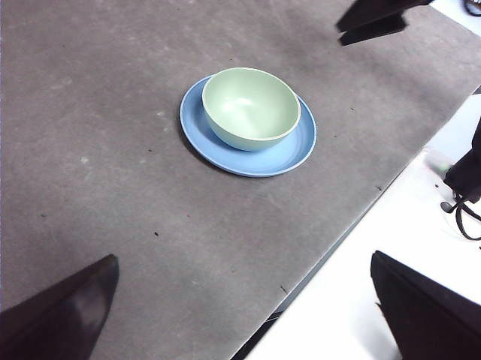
the depth at the plate at pixel column 289, row 154, in mm? Number only. Answer: 491
L/R offset to the plate at pixel column 289, row 154 from the tips, in mm? Answer: right: 62
Distance from the jaw tips to the bowl at pixel column 250, row 108 along the approach axis, in mm? Number only. Answer: 426
how far sideways is the bowl at pixel column 250, row 108 from the tool tip
Give it in mm. Answer: right: 6
